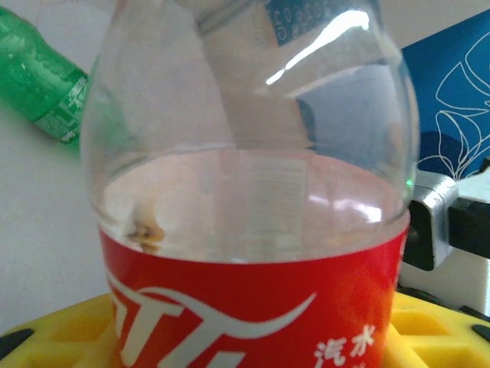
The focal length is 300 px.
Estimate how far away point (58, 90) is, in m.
0.230
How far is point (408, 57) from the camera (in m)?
0.522
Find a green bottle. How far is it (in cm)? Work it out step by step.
Pixel: (43, 84)
Edge pixels: (12, 106), (55, 51)
Span in pixels = sqrt((55 - 12)**2 + (106 - 51)**2) = 70 px
Actual span ~ 5.4 cm
Distance = focal length * actual span / span in pixels = 300 * 5.4 / 70 = 23.1 cm
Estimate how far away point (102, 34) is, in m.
0.368
